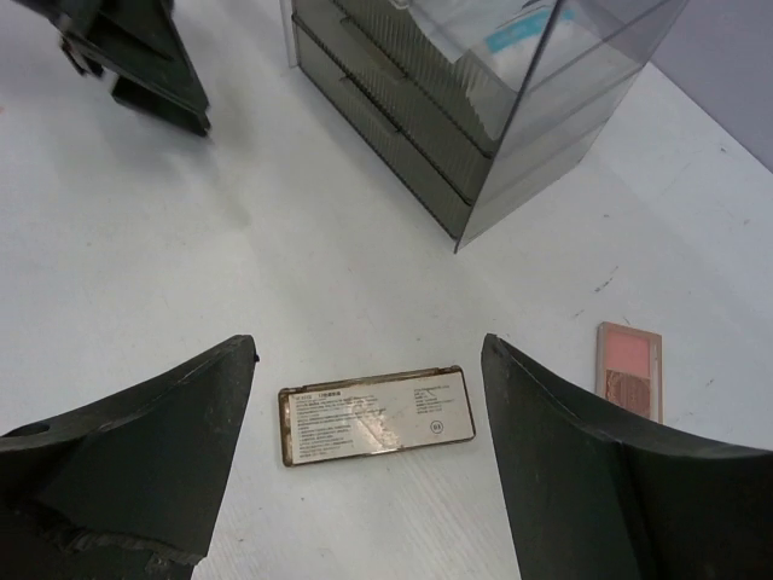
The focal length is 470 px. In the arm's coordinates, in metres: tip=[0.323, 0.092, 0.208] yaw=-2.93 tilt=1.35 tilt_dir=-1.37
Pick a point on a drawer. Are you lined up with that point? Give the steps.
Drawer: at (371, 123)
Going straight down, the gripper lands at: (352, 443)
Gap right in the image ≈ 0.004 m
Gap up in the image ≈ 0.250 m
Image right, in the arm's axes = (cos(yaw), sin(yaw)) = (cos(-2.93), sin(-2.93)) = (-0.978, -0.210)
Image up, in the arm's axes = (-sin(yaw), cos(yaw)) = (0.210, -0.978)
Move = gap right × image right + gap up × image up = 0.004 × (-0.978, -0.210) + 0.250 × (0.210, -0.978) = (0.049, -0.245) m
Target = tip + move = (0.323, 0.092) + (0.049, -0.245) = (0.372, -0.153) m
Length of the move = √(0.049² + (-0.245)²) = 0.250 m
Lined up (within 0.02 m)? 0.250 ≥ 0.02, so no
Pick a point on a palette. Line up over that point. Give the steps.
Palette: at (629, 371)
Going straight down, the gripper lands at: (352, 443)
Gap right in the image ≈ 0.202 m
Gap up in the image ≈ 0.056 m
Image right, in the arm's axes = (cos(yaw), sin(yaw)) = (cos(-2.93), sin(-2.93)) = (-0.978, -0.210)
Image up, in the arm's axes = (-sin(yaw), cos(yaw)) = (0.210, -0.978)
Move = gap right × image right + gap up × image up = 0.202 × (-0.978, -0.210) + 0.056 × (0.210, -0.978) = (-0.186, -0.097) m
Target = tip + move = (0.323, 0.092) + (-0.186, -0.097) = (0.137, -0.005) m
Length of the move = √((-0.186)² + (-0.097)²) = 0.210 m
Lined up before moving (within 0.02 m)? 0.210 ≥ 0.02, so no
